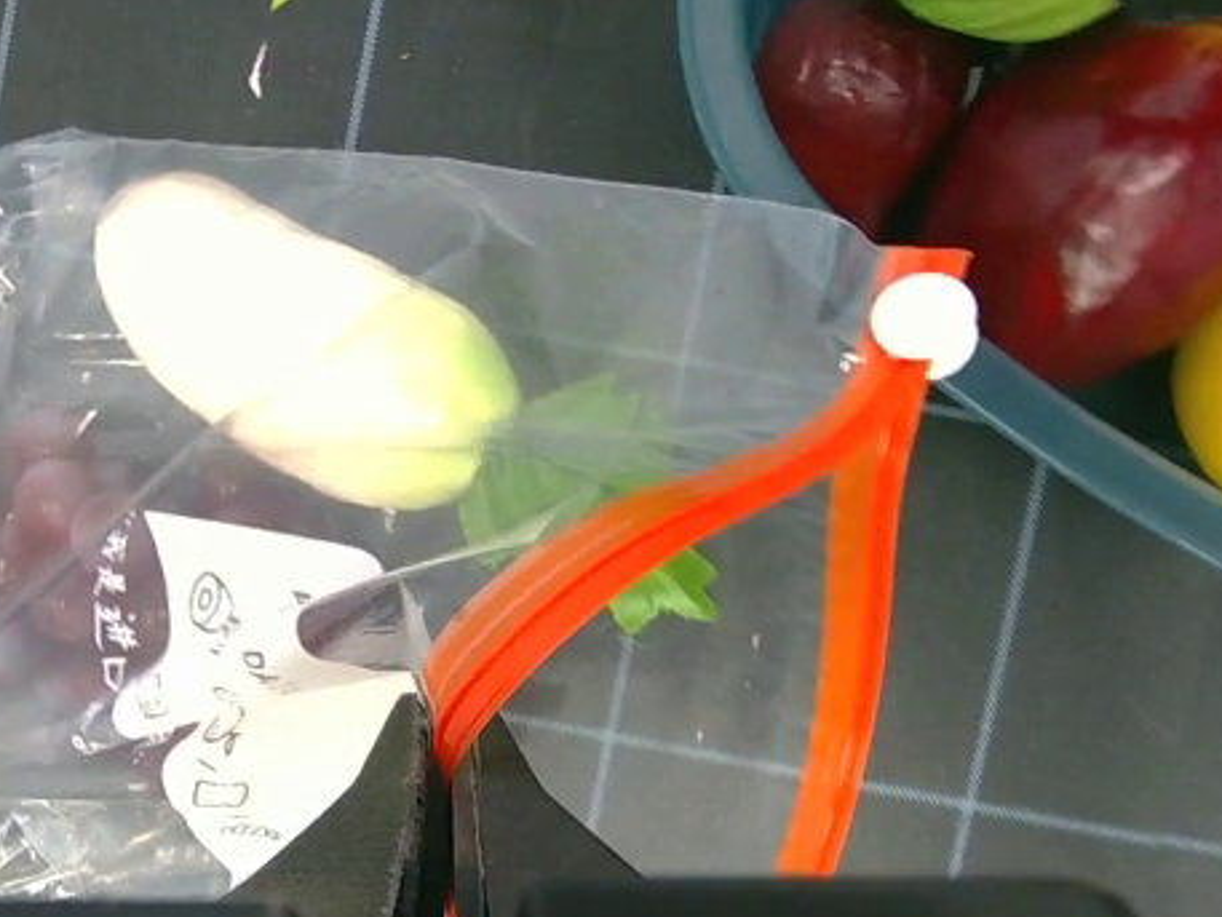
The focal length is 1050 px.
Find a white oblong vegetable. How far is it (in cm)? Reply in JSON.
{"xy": [354, 378], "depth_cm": 27.8}
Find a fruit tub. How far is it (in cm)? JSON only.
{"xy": [1108, 439], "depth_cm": 21.6}
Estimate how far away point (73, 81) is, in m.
0.296
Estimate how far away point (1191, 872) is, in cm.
29.5
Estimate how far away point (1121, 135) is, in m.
0.223
